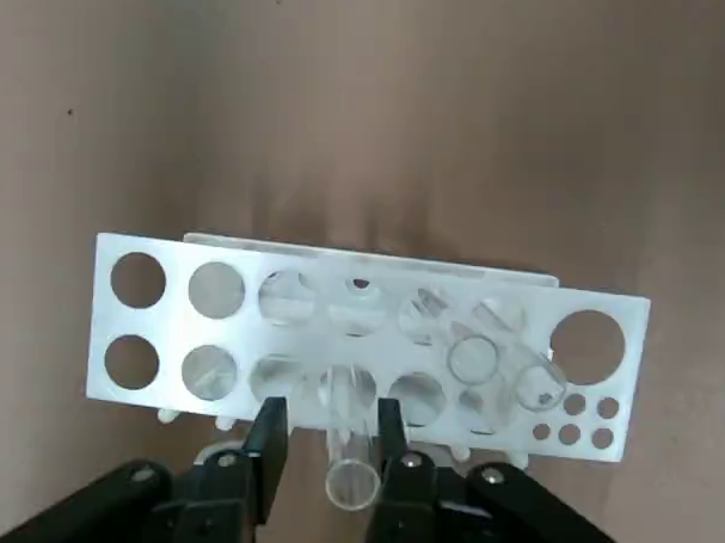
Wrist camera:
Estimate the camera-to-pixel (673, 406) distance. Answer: 28.3 centimetres
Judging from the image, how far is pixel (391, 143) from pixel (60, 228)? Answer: 20.7 centimetres
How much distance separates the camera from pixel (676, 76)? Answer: 26.6 centimetres
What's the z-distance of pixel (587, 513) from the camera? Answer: 29.0 centimetres
